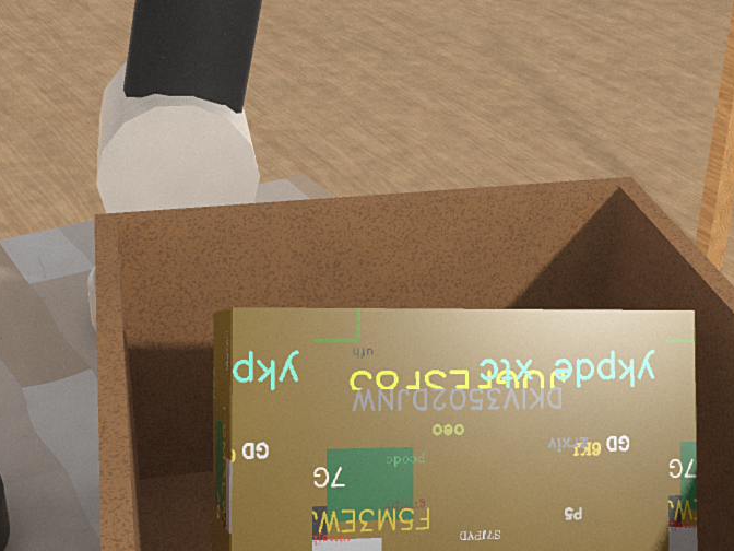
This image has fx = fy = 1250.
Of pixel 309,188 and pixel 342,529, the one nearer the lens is pixel 342,529.
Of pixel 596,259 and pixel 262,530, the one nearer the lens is pixel 262,530.
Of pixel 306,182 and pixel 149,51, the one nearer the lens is pixel 149,51.
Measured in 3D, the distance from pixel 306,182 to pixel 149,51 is 34.6 centimetres.
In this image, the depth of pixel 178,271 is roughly 66.9 centimetres.
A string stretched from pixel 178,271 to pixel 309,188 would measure 43.7 centimetres.
